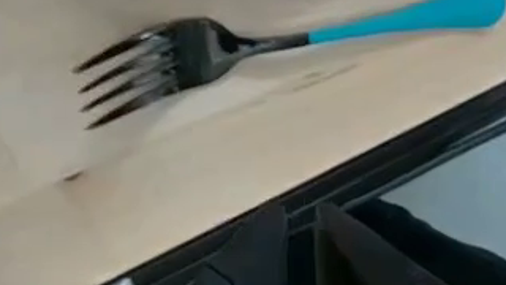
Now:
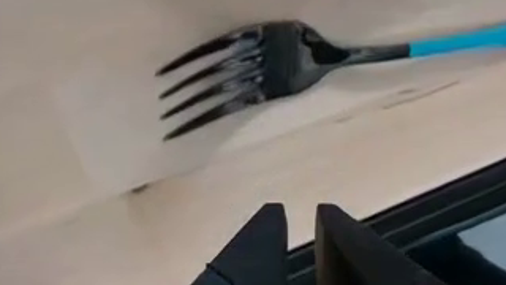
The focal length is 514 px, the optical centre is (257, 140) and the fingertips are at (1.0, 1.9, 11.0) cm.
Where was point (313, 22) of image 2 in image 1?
[220, 18]
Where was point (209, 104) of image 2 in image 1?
[126, 97]
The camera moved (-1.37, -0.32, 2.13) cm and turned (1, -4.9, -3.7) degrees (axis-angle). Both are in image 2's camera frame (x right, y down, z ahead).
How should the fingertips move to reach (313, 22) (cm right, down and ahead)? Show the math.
Match in image 1: (220, 18)
Lens distortion: small
Without the rotation = (220, 18) rotated by (-1, 4.9, 3.7) degrees = (272, 27)
Shift in x = 272 - 313 = -41 px
Pixels from centre = 272 - 257 = 15 px
Depth = (focal length × move right - pixels from centre × move ahead) / shift = (514 × (-1.37) - 15 × 2.13) / (-41) = (-704.18 - 31.95) / (-41) = -736.13 / (-41) = 18.0 cm
Right of the camera = (x - centre x) × depth / focal length = (313 - 257) × 18.0 / 514 = 2.0 cm
Down from the camera = (y - centre y) × depth / focal length = (22 - 140) × 18.0 / 514 = -4.1 cm
Offset = (right, down, depth) - fingertips = (2.0, -4.1, 18.0) - (1.0, 1.9, 11.0) = (1.0, -6.0, 7.0) cm
Between the fingers? no
